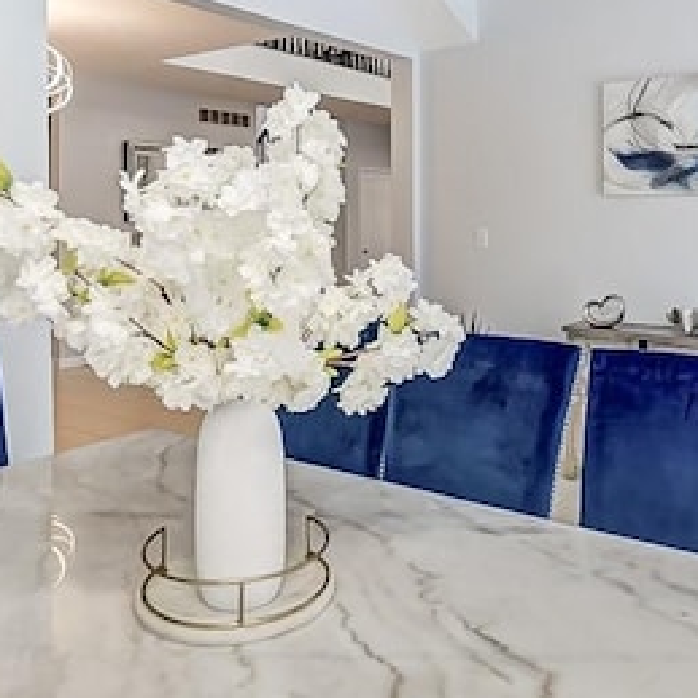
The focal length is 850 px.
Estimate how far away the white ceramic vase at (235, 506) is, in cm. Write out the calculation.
Edges: (239, 402), (239, 611)
Actual size ≈ 28.1 cm
Apparent size = 611 - 402 = 209 px
Distance = focal length * actual size / apparent size = 850 * 28.1 / 209 = 114.3 cm
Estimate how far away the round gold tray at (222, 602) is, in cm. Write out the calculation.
Edges: (135, 594), (335, 578)
Actual size ≈ 26.5 cm
Apparent size = sqrt((335 - 135)^2 + (594 - 578)^2) = 201 px
Distance = focal length * actual size / apparent size = 850 * 26.5 / 201 = 112.1 cm
